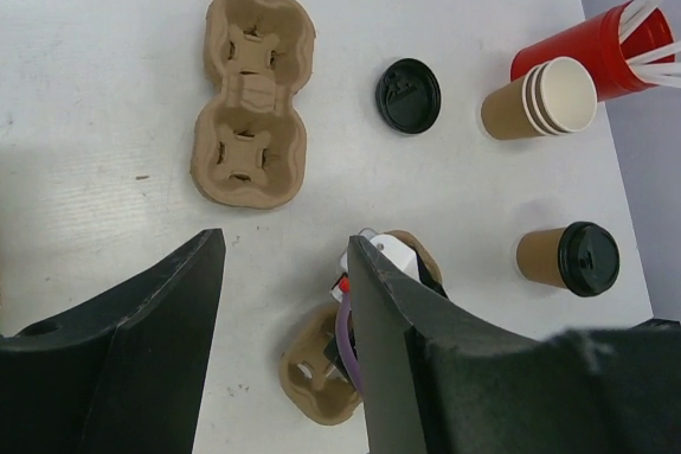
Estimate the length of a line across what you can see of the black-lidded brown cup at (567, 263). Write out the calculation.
Actual size ≈ 7.2 cm
Endpoints: (567, 227), (567, 288)
Apparent size = 288 - 227 = 61 px
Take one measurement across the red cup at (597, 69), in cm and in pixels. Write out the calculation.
Actual size ≈ 9.9 cm
Endpoints: (577, 25), (610, 97)
Apparent size = sqrt((610 - 577)^2 + (97 - 25)^2) = 79 px
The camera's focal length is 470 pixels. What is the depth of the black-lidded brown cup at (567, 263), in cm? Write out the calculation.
Depth = focal length * actual size / apparent size = 470 * 7.2 / 61 = 55.5 cm
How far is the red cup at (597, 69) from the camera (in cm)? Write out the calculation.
Depth = focal length * actual size / apparent size = 470 * 9.9 / 79 = 58.9 cm
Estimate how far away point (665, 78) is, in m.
0.528
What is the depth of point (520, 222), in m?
0.639
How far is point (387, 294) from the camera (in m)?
0.093
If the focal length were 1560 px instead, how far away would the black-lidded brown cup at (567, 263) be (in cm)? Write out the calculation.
Depth = focal length * actual size / apparent size = 1560 * 7.2 / 61 = 184.1 cm
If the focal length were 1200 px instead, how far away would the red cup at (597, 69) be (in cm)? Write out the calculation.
Depth = focal length * actual size / apparent size = 1200 * 9.9 / 79 = 150.4 cm
